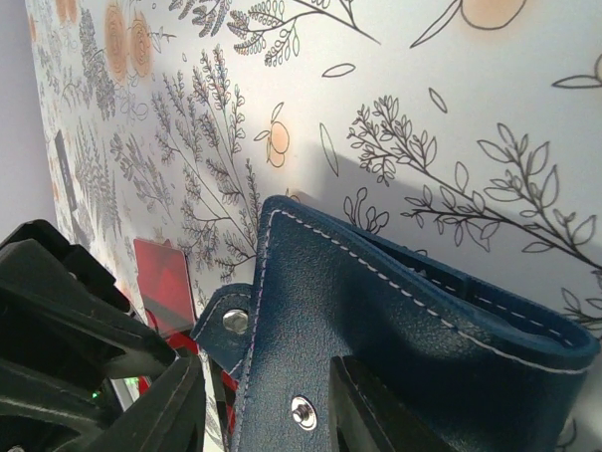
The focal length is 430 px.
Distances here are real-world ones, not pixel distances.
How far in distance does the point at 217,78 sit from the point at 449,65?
90 mm

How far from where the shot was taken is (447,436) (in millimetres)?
76

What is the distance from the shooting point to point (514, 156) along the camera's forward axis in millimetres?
73

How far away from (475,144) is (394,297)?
0.03 meters

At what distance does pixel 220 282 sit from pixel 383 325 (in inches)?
4.17

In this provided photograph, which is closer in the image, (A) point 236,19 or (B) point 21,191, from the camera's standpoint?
(A) point 236,19

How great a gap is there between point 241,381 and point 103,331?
0.04 m

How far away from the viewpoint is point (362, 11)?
92mm

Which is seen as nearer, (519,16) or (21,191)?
(519,16)

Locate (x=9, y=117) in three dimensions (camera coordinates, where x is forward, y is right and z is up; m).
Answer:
(0.531, -0.387, 0.143)

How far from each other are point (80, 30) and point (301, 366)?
0.29 m

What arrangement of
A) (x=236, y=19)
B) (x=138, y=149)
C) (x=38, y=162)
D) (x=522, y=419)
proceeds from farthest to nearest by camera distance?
(x=38, y=162) → (x=138, y=149) → (x=236, y=19) → (x=522, y=419)

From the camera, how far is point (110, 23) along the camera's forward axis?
228 mm

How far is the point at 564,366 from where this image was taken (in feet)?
0.20

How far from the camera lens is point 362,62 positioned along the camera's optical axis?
9.5 cm

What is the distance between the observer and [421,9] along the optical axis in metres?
0.08

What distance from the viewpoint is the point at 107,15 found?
0.23 meters

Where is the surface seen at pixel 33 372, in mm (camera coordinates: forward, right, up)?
(116, -77, -42)

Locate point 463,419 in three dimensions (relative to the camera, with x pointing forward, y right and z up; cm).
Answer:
(7.3, 2.7, -3.2)

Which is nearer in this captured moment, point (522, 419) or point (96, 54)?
point (522, 419)

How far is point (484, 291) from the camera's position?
0.08m

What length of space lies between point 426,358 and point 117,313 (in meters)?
0.10

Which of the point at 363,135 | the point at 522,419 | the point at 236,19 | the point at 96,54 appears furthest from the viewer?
the point at 96,54
